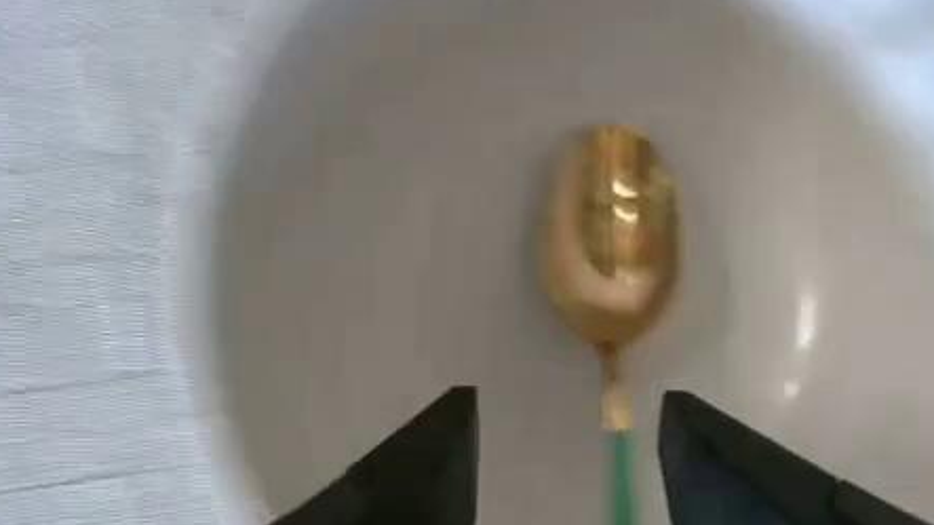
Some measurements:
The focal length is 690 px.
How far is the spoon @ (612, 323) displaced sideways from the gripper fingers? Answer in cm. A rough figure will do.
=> Roughly 1 cm right for the spoon @ (612, 323).
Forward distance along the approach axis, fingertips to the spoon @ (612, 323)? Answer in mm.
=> About 53 mm, forward only.
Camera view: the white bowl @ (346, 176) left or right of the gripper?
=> Left, no doubt.
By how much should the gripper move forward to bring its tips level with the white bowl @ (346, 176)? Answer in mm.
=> The white bowl @ (346, 176) is 72 mm ahead.
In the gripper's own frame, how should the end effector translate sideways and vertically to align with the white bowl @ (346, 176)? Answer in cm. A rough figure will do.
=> Shift 5 cm left and 3 cm up.
